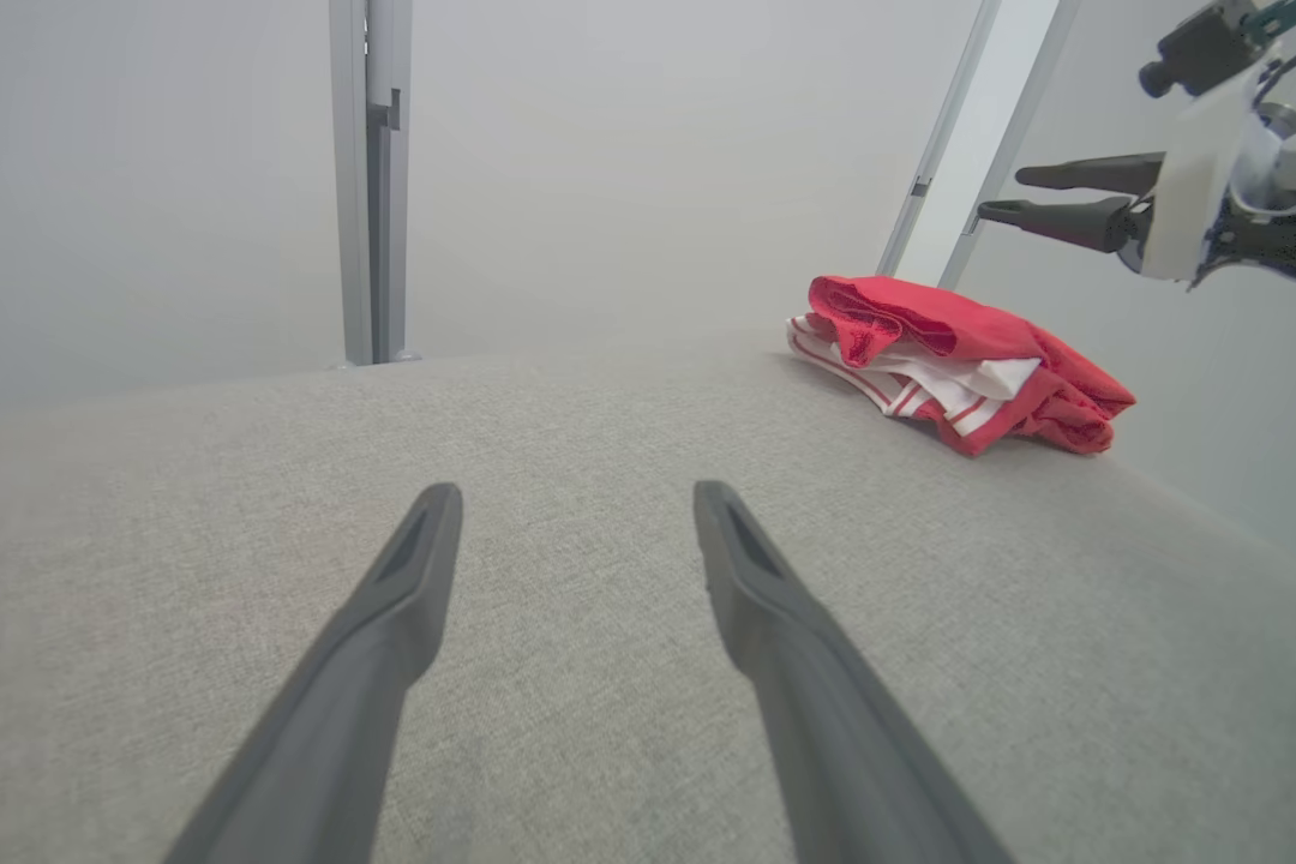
Question: Estimate the real-world distance between the garment seen at x=957, y=367 and the red cloth seen at x=882, y=310. Report lengths in centimetres. Roughly is fine. Reply in plain English.
Answer: Around 6 cm.

Question: How long is it, the garment seen at x=957, y=367? Report lengths in centimetres. Roughly is fine. Reply in plain English.
Answer: It's 23 cm long.

Question: Estimate the camera's range to the garment seen at x=957, y=367. Report lengths in centimetres. Roughly is fine. Reply in plain English.
Answer: 37 cm or so.

Question: What distance is the red cloth seen at x=882, y=310 from the camera at? Report lengths in centimetres. Roughly is fine. Reply in plain English.
Answer: 41 cm.

